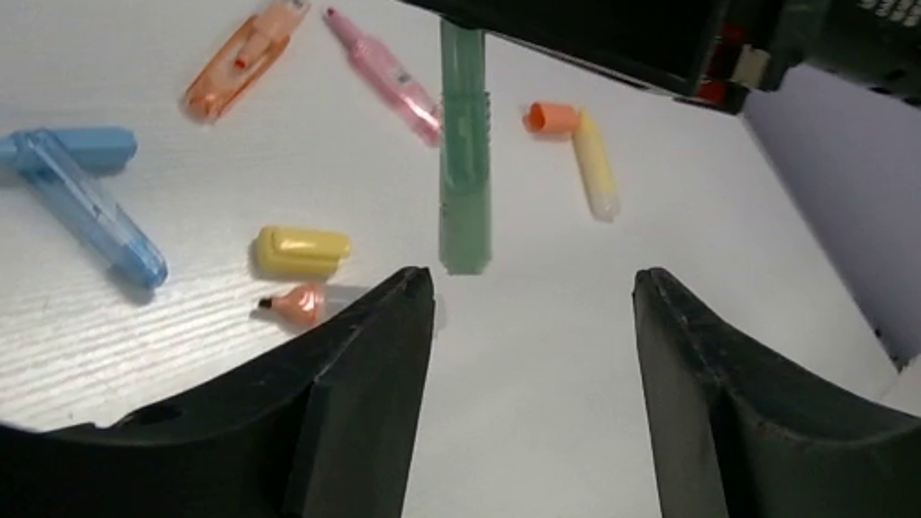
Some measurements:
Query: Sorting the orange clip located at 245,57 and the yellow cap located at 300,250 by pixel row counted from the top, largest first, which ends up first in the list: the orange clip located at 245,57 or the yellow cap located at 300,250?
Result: The yellow cap
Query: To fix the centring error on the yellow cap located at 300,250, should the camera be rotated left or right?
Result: Left
